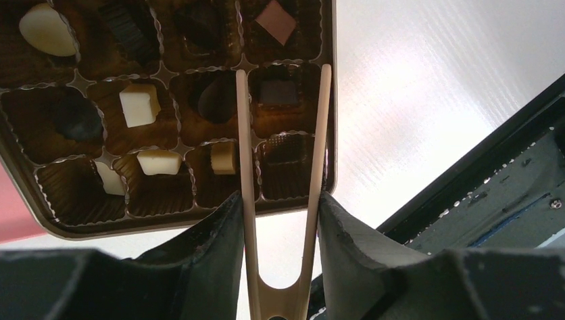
Input: Compute the norm of the vector from the spot at pixel column 433, row 171 to the spot at pixel column 259, row 241. Give it in centimetres.
Output: The spot at pixel column 433, row 171 and the spot at pixel column 259, row 241 sit about 17.0 cm from each other.
Input: Tell me: the spot at pixel column 69, row 128 or the spot at pixel column 529, row 160, which is nearer the camera?
Output: From the camera's viewpoint, the closer of the spot at pixel column 69, row 128 and the spot at pixel column 529, row 160 is the spot at pixel column 69, row 128.
Input: Judging from the image, how far is the spot at pixel column 511, row 19 from the spot at pixel column 529, row 160? Give it in centimetres.
Output: The distance of the spot at pixel column 511, row 19 from the spot at pixel column 529, row 160 is about 12.9 cm.
